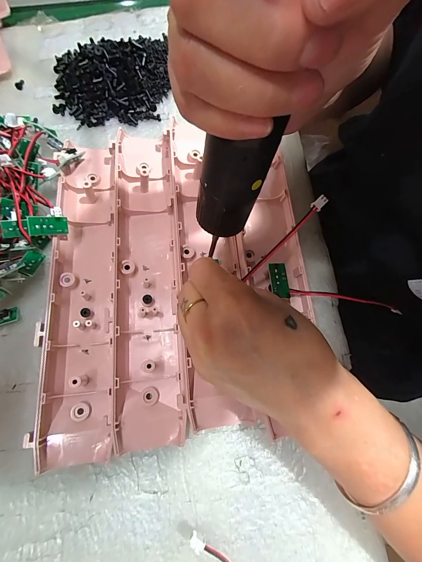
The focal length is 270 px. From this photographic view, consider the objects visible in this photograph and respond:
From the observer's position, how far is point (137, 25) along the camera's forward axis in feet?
1.090

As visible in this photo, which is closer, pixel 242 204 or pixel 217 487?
pixel 242 204

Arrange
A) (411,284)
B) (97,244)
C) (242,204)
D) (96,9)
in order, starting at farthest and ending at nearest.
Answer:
(96,9) → (97,244) → (411,284) → (242,204)

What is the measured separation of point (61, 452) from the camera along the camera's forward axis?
0.627 ft

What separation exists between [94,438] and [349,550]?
0.189m

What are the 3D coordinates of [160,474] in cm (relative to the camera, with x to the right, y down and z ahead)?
(-3.7, 14.2, 19.7)

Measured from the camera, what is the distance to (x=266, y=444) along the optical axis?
0.650 feet

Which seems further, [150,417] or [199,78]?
[150,417]

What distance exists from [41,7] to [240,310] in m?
0.509

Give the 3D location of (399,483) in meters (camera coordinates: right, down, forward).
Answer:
(0.094, 0.101, 0.135)

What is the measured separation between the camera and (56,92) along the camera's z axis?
30.8cm

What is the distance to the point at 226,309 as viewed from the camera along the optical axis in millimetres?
134

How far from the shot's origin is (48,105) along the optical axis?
0.986 ft

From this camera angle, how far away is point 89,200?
0.262 meters

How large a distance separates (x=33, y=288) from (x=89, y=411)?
12.1cm

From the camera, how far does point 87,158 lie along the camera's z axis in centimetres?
26.8

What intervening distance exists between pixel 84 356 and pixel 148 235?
0.117 meters

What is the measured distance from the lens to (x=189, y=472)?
196 mm

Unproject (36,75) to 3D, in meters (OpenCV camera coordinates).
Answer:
(-0.205, -0.242, 0.316)

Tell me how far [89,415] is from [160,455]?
62 mm

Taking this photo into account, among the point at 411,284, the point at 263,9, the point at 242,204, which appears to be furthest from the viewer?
the point at 411,284

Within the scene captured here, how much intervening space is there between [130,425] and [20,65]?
42.2 cm

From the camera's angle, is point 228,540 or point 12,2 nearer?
point 228,540
